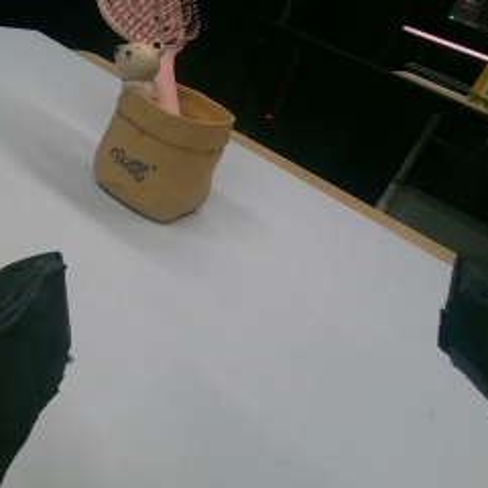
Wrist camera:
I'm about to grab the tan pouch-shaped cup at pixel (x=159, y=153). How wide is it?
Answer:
2.9 inches
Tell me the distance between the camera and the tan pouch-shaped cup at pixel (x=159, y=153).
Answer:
11.0 inches
